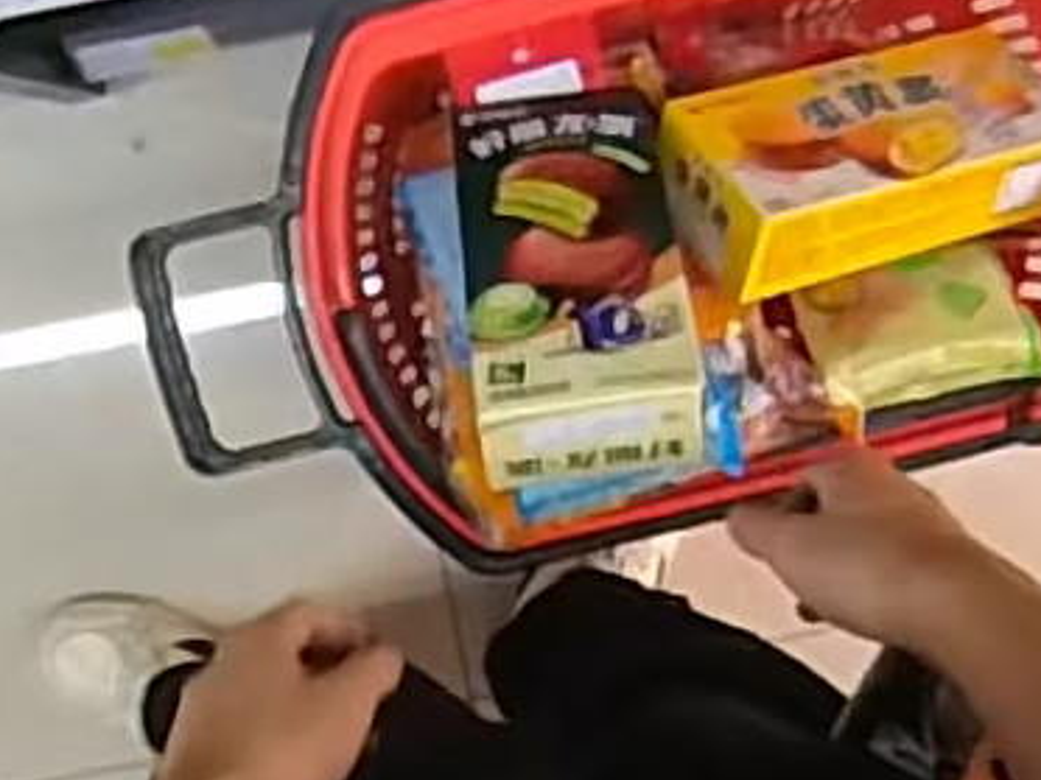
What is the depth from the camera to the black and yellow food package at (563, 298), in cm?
89.6
